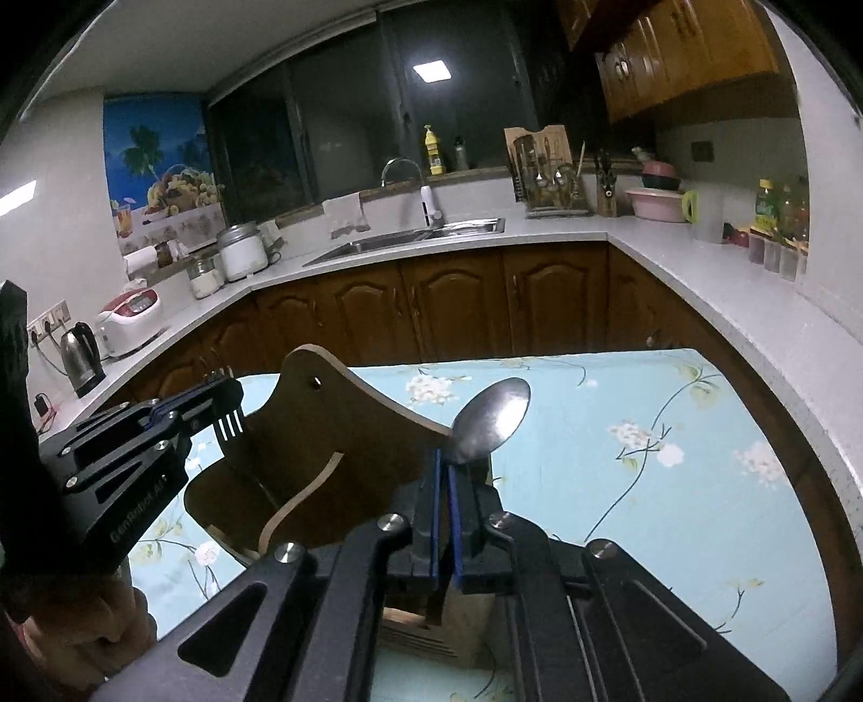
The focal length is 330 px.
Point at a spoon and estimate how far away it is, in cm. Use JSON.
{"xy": [492, 415], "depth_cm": 11.2}
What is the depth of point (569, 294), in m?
1.056
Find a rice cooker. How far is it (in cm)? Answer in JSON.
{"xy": [244, 254], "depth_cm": 147.8}
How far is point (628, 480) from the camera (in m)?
0.244
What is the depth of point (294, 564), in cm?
6.1
